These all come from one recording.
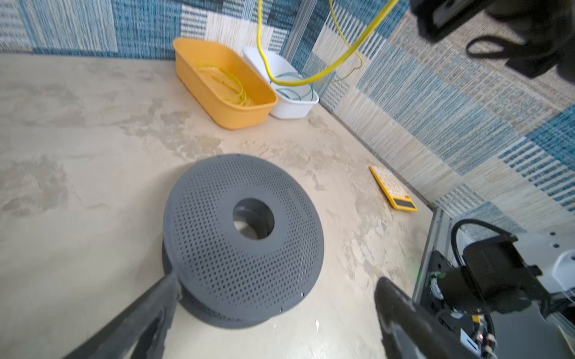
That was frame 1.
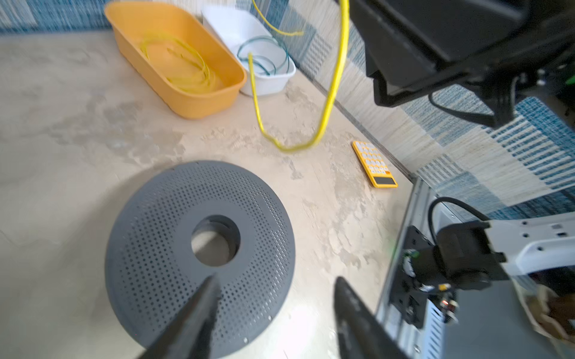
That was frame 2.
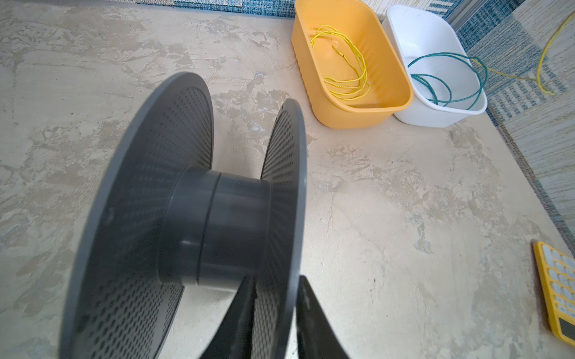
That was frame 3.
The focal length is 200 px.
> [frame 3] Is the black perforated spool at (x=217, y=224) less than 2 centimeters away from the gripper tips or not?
No
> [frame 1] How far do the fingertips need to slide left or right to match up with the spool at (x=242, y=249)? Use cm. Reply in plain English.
Should be 3.4 centimeters left.
